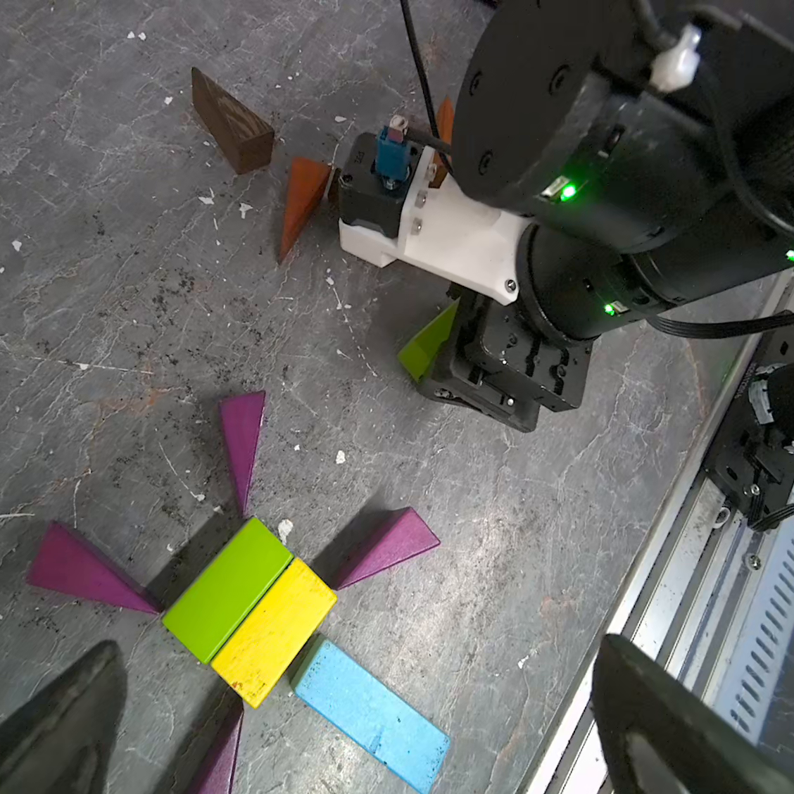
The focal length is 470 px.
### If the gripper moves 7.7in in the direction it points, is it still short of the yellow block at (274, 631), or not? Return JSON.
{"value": false}

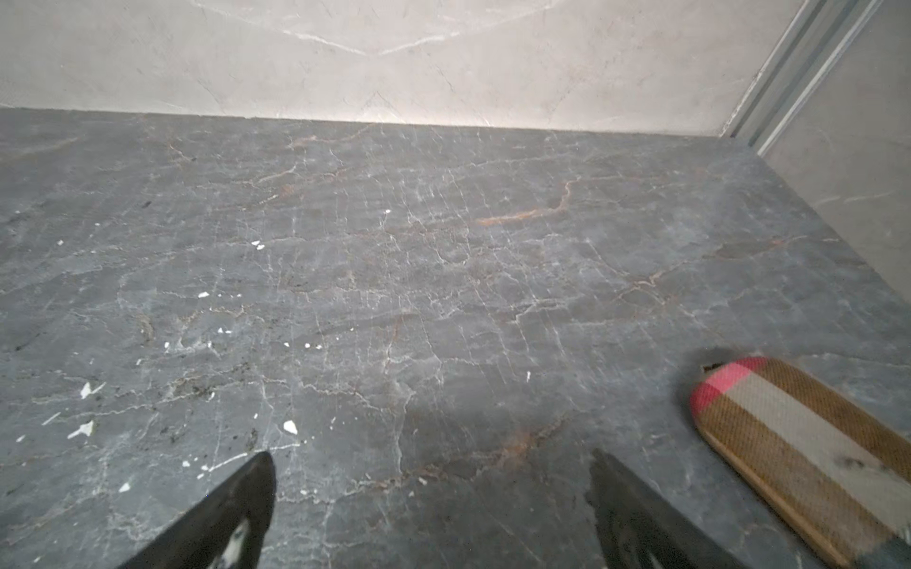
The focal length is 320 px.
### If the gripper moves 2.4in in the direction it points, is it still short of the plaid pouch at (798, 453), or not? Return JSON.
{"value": false}

